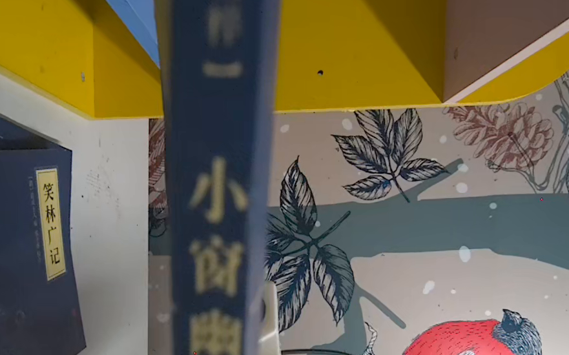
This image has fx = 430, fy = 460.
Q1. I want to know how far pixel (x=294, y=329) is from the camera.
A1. 78.1 centimetres

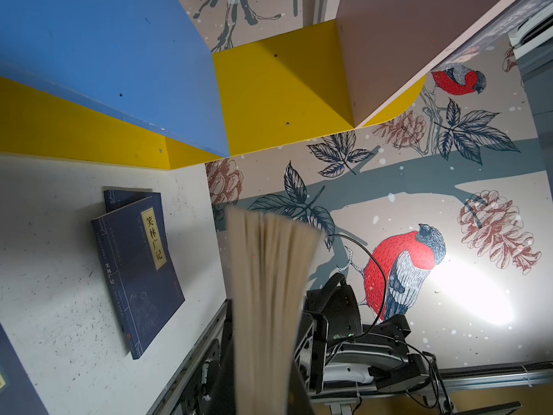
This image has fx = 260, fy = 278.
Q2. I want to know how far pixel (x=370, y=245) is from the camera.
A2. 81.8 centimetres

